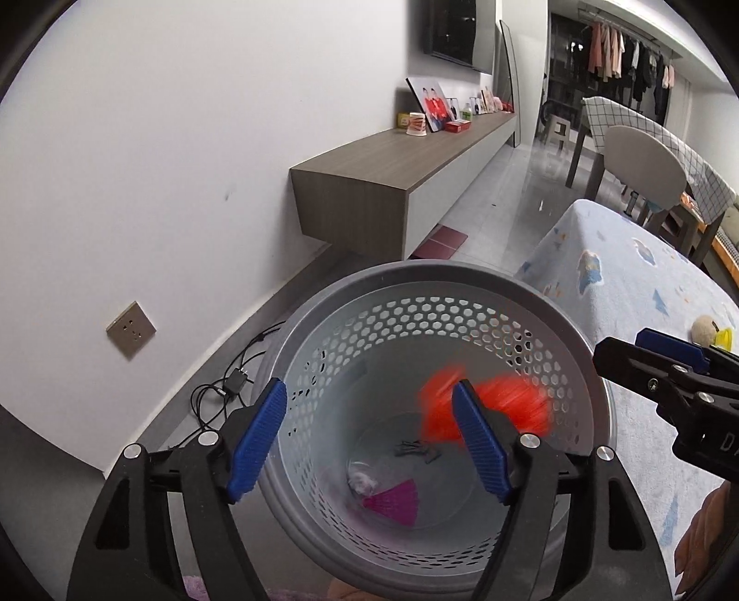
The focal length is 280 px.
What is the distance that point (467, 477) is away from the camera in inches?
13.19

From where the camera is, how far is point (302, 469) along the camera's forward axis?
18.1 centimetres

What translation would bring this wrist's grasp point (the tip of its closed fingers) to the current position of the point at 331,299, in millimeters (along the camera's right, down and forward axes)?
(-30, -43, 97)

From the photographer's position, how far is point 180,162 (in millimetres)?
382

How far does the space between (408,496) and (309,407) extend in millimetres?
210

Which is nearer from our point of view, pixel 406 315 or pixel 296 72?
pixel 406 315

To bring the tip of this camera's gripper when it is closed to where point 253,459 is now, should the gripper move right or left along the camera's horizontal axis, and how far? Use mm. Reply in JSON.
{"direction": "left", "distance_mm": 37}

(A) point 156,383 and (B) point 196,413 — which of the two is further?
(B) point 196,413

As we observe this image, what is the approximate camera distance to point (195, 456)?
0.199ft

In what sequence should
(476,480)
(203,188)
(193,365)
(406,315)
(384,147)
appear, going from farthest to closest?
1. (384,147)
2. (193,365)
3. (203,188)
4. (476,480)
5. (406,315)

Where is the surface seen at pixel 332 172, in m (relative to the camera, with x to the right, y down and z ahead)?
(-0.086, -0.316, 0.594)

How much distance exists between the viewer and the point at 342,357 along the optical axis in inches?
10.68

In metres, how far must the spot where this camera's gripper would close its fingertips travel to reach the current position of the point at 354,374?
0.174

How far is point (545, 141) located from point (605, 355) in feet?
13.827

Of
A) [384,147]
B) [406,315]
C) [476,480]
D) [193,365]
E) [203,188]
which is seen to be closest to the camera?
[406,315]

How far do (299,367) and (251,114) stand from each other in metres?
0.556

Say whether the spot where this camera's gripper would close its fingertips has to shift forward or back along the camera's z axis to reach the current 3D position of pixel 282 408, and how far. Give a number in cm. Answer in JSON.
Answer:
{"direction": "back", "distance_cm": 2.2}

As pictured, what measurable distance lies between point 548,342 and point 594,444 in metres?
0.106

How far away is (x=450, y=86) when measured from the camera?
47.34 inches

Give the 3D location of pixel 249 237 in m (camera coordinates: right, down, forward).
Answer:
(-0.285, -0.171, 0.614)

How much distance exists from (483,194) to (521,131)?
6.956ft

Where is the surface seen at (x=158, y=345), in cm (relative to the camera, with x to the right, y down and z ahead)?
(-45.1, 7.6, 47.9)

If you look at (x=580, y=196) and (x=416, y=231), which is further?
(x=580, y=196)

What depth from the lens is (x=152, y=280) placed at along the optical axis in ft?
1.401

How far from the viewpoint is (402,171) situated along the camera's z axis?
0.595m

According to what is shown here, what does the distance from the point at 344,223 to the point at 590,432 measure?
0.638m

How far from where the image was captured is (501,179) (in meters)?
1.612
